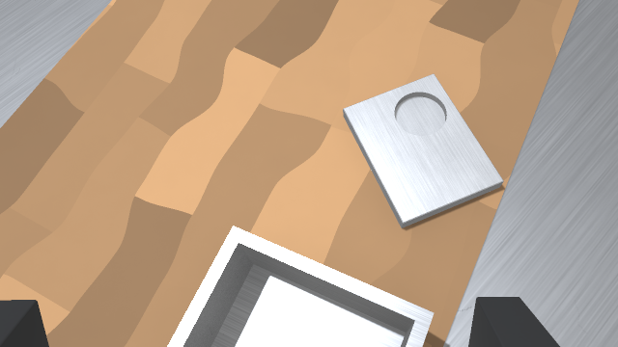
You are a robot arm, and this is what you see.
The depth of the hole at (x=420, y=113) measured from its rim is 0.2 in.
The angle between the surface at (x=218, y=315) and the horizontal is 90 deg.
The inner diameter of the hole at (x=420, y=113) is 1.4 in.
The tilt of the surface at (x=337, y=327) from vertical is 90 deg.
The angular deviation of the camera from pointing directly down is 26 deg.
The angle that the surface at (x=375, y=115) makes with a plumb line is 90 deg.
